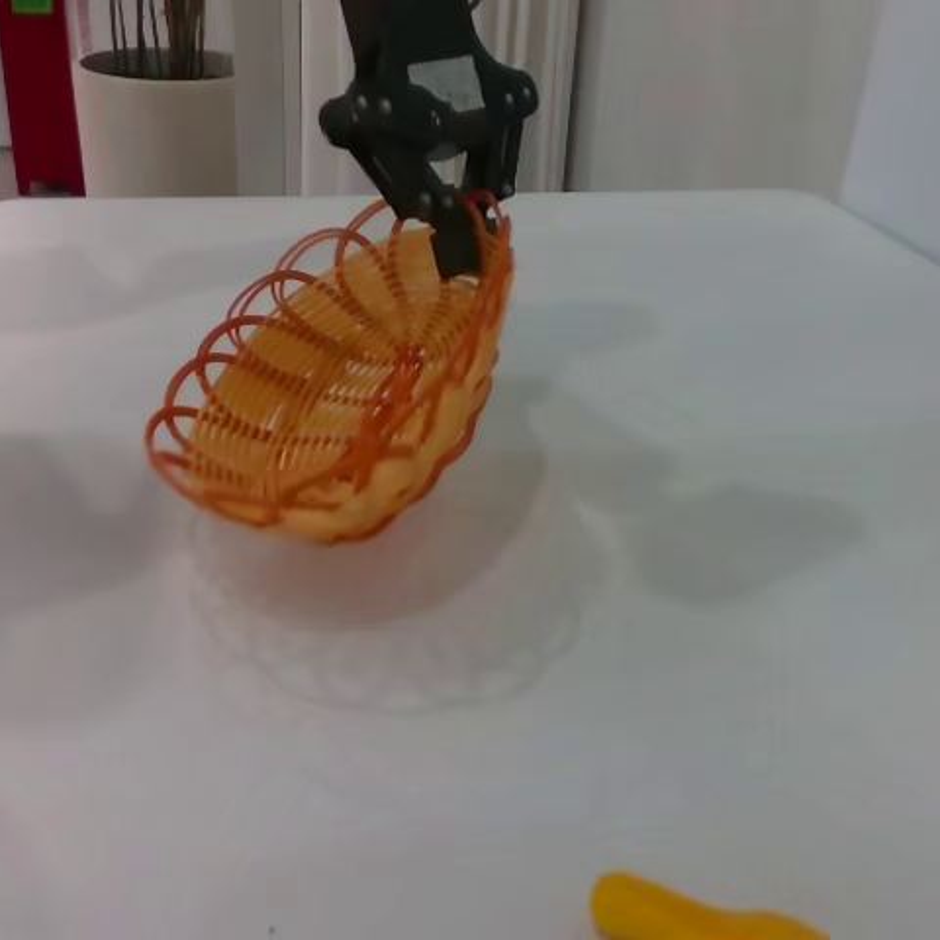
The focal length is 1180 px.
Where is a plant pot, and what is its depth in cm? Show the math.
Location: (155, 138)
Opposite edges: (79, 124), (234, 124)
Size in pixels = 234 - 79 = 155 px
True size ~ 28.9 cm
Depth = focal length * true size / size in pixels = 1180 * 28.9 / 155 = 220.0 cm
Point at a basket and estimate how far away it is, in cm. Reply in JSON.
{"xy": [322, 410], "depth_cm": 48.0}
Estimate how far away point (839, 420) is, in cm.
56.0
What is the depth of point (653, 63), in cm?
149.0
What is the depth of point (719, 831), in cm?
32.9
